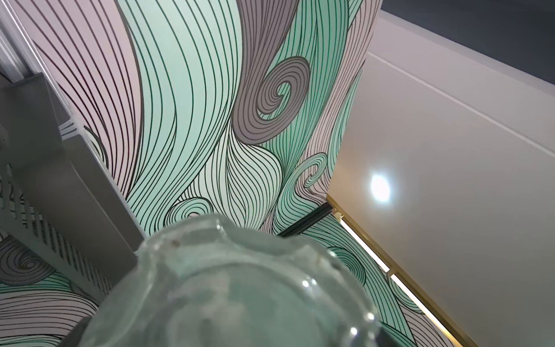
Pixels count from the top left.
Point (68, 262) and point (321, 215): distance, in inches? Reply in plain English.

Looks like 32.6 inches.

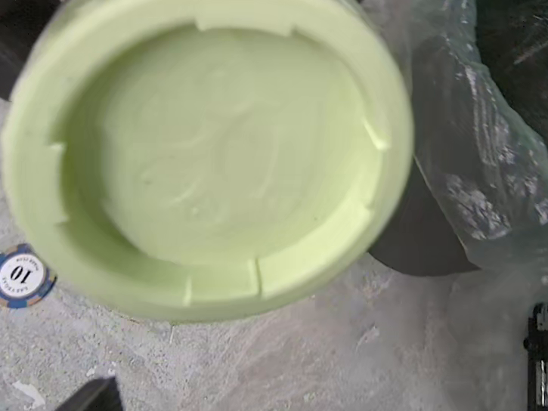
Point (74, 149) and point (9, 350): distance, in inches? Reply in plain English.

Looks like 13.1 inches.

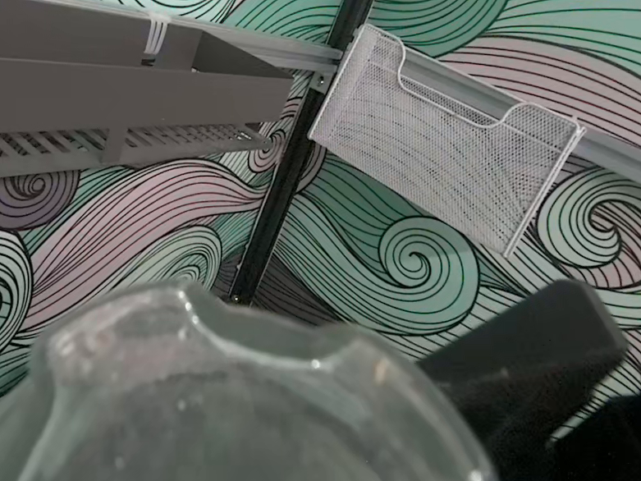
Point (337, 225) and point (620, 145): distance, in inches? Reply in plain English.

Looks like 13.7 inches.

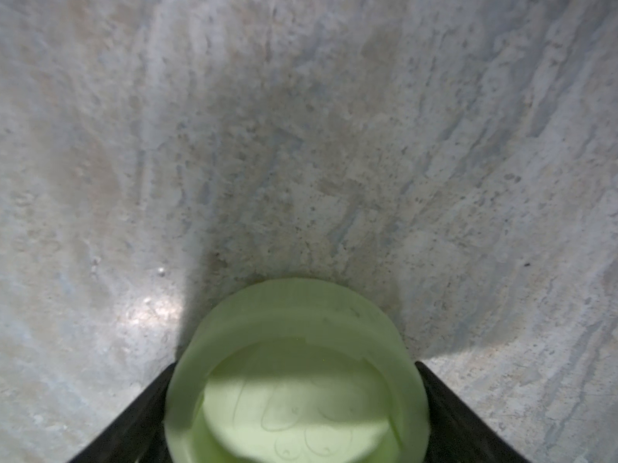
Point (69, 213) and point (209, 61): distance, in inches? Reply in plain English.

Looks like 2.3 inches.

